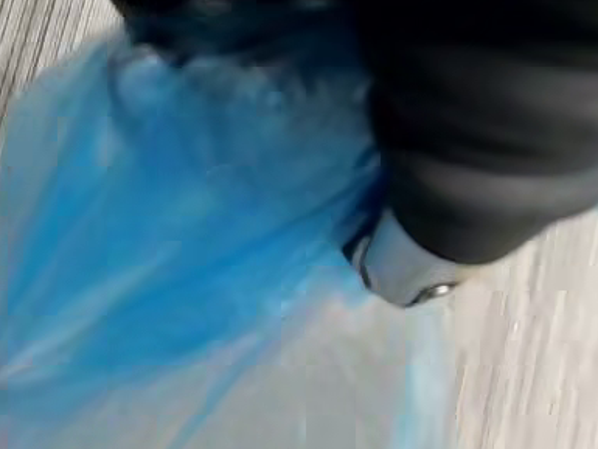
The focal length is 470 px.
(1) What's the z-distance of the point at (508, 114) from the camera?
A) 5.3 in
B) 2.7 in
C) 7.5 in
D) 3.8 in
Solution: B
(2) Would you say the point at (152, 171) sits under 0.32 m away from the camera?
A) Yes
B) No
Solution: A
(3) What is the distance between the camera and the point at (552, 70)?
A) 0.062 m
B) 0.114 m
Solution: A
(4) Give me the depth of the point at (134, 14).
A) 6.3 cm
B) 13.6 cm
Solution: B
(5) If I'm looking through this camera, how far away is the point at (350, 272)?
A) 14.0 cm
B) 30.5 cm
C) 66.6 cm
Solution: A
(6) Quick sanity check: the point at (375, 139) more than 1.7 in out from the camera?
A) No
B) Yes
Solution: B
